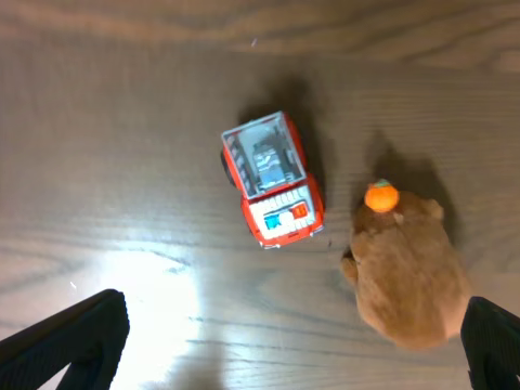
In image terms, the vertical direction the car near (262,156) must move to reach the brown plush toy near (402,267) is down.
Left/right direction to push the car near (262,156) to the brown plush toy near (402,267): right.
